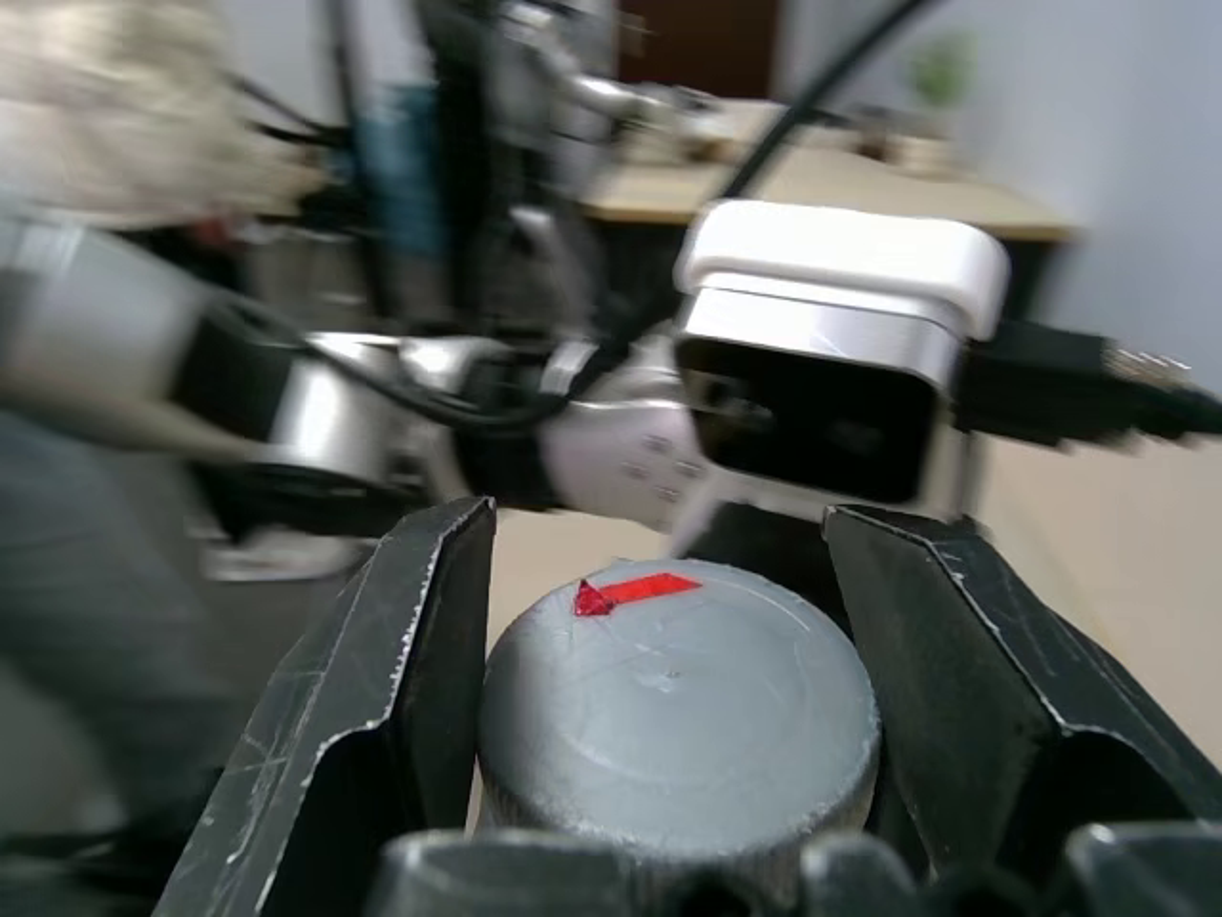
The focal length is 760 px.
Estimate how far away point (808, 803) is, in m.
0.073
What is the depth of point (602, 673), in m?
0.086
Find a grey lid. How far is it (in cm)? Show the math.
Pixel: (697, 725)
Endpoints: (485, 685), (879, 735)
Size in pixels = √((879 − 485)² + (735 − 685)²) = 397 px
Real size ≈ 4.3 cm
Distance from the camera = focal length × real size / size in pixels = 760 × 4.3 / 397 = 8.2 cm
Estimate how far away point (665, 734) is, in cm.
8.0
